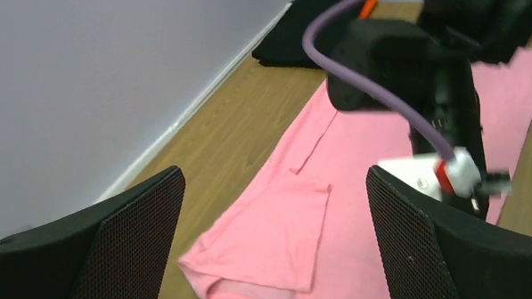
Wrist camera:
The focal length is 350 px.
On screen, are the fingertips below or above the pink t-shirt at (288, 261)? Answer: above
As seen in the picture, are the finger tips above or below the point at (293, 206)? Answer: above
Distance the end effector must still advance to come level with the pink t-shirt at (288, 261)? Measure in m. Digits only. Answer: 0.082
